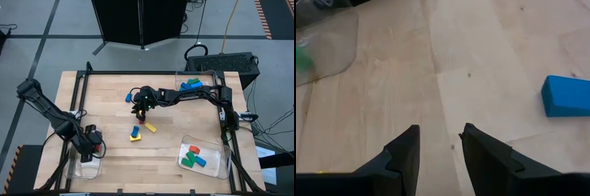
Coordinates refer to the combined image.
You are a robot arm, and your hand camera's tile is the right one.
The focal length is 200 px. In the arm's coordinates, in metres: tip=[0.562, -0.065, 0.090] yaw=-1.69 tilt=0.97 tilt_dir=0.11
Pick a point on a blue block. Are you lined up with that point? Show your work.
Blue block: pixel (579, 97)
Spot straight below the gripper: (466, 166)
Gap right in the picture: about 0.101 m
Gap up in the picture: about 0.044 m
Picture right, in the arm's axes = (cos(yaw), sin(yaw)) = (cos(-1.69), sin(-1.69)) = (-0.119, -0.993)
Picture up, in the arm's axes = (-sin(yaw), cos(yaw)) = (0.993, -0.119)
Move = gap right * picture right + gap up * picture up = 0.101 * (-0.119, -0.993) + 0.044 * (0.993, -0.119) = (0.032, -0.106) m
Target = tip + move = (0.562, -0.065) + (0.032, -0.106) = (0.594, -0.171) m
Length of the move = sqrt(0.032^2 + (-0.106)^2) = 0.111 m
Lined up (within 0.02 m)? 0.111 >= 0.02, so no
